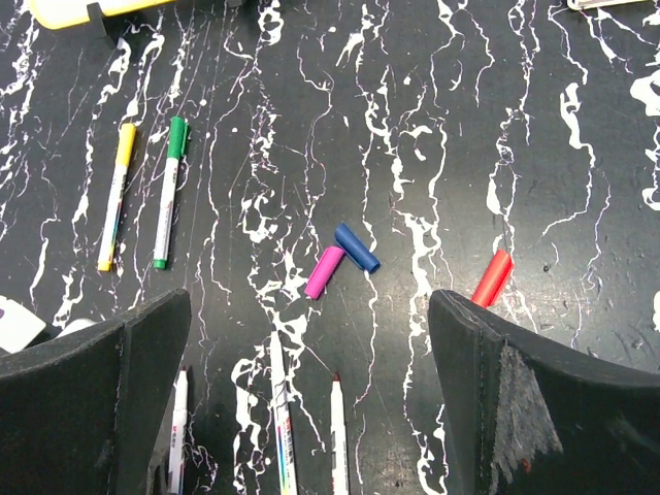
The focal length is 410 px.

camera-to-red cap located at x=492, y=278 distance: 0.269 m
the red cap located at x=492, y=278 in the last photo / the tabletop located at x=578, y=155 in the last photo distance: 0.110 m
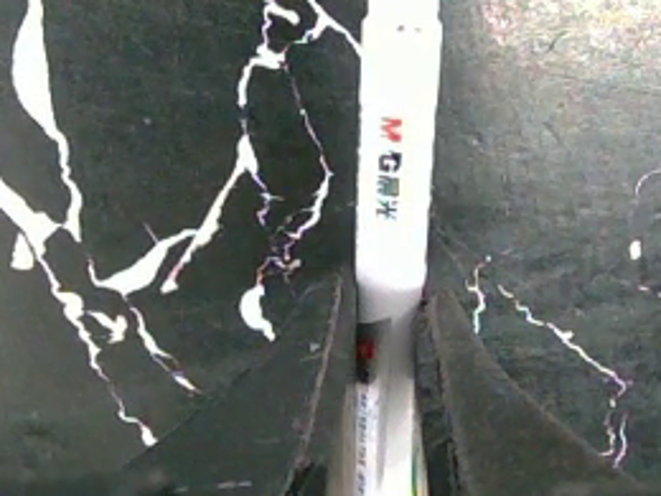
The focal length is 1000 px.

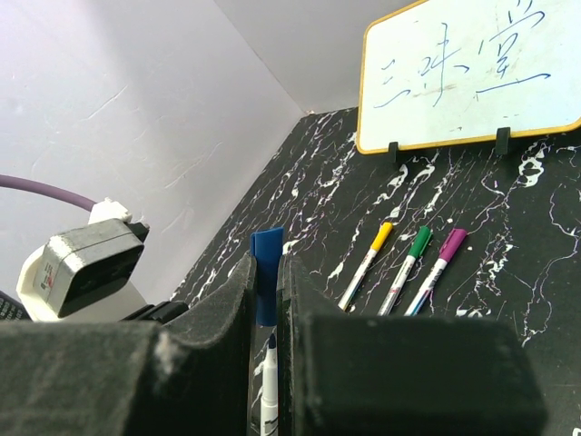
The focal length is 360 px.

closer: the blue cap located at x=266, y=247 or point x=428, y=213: the blue cap located at x=266, y=247
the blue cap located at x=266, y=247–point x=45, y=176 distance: 0.649 m
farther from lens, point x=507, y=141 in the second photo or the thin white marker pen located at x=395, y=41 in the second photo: point x=507, y=141 in the second photo
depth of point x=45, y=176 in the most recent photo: 0.625 m
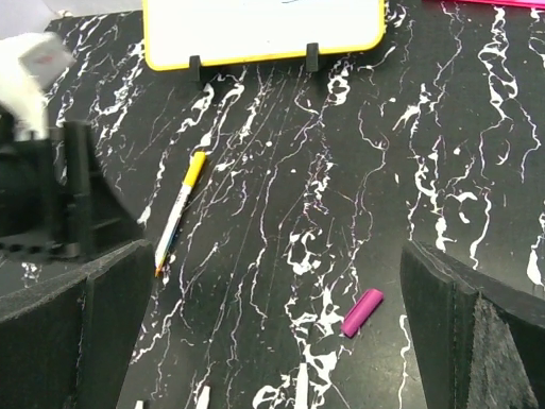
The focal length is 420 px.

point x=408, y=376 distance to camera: 0.293 m
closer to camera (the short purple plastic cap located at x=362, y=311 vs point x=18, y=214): point x=18, y=214
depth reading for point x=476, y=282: 0.098 m
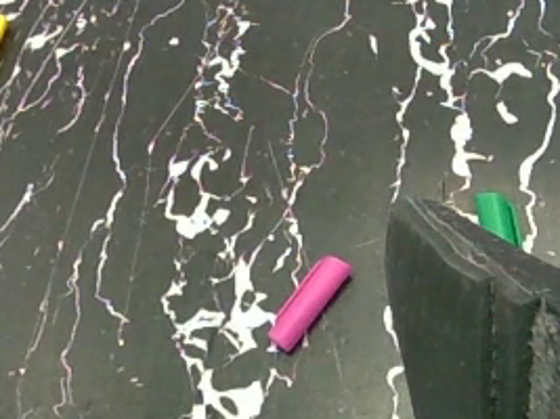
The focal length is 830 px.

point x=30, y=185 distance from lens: 0.401 m
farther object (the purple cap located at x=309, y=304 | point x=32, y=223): point x=32, y=223
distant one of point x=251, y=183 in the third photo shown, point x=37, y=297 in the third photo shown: point x=251, y=183 in the third photo shown
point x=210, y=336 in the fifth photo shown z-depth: 0.348 m
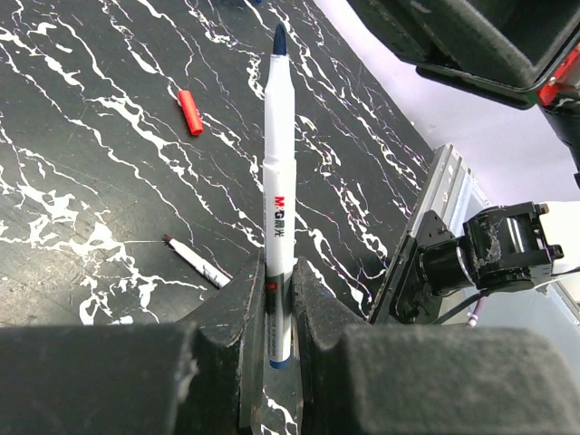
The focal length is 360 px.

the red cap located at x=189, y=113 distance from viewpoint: 0.326 m
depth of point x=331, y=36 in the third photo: 0.663 m
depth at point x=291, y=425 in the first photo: 0.289 m
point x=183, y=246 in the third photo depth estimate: 0.782 m
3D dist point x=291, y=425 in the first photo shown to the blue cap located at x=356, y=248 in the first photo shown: 0.136 m
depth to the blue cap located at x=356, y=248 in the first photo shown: 0.297 m
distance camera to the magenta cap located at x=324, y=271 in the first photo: 0.300 m
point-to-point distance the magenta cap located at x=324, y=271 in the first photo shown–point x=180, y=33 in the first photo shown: 0.297 m
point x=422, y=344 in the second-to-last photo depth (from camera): 0.134 m
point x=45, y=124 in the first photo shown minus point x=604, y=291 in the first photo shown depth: 0.166 m
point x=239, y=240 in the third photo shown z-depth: 0.705 m
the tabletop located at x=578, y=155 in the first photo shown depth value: 0.283 m
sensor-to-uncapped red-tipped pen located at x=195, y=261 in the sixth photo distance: 0.283 m
